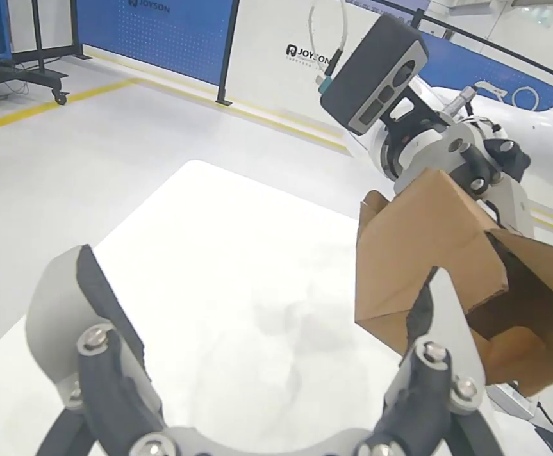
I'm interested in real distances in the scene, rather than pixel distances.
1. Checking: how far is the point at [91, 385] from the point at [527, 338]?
19.4 centimetres.
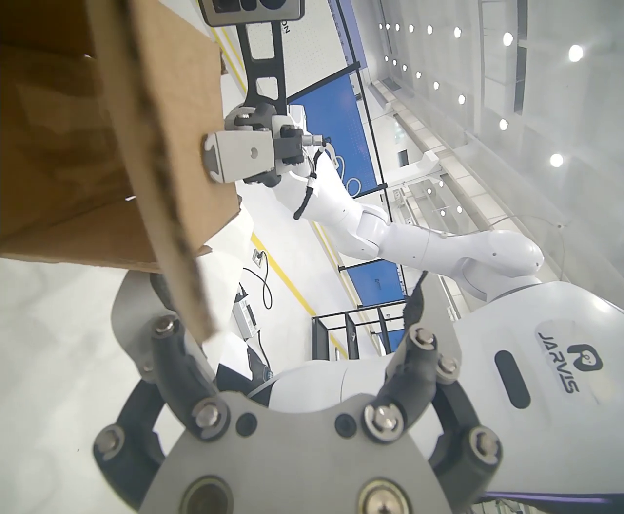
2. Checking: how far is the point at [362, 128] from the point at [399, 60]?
477.8 centimetres.
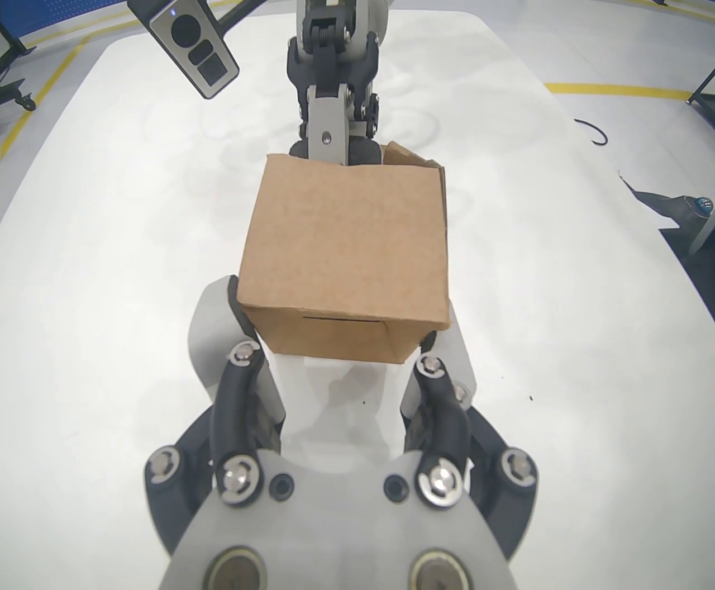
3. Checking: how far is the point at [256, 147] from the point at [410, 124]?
15.6 centimetres.
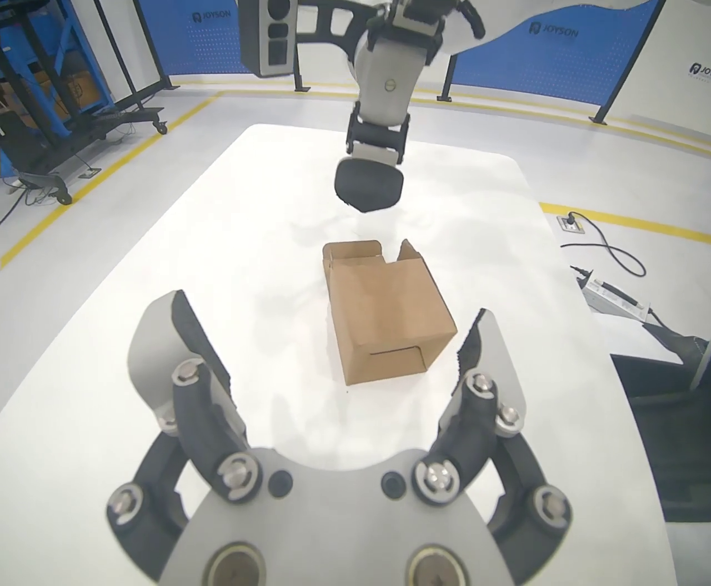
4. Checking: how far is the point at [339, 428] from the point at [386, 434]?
4.0 centimetres.
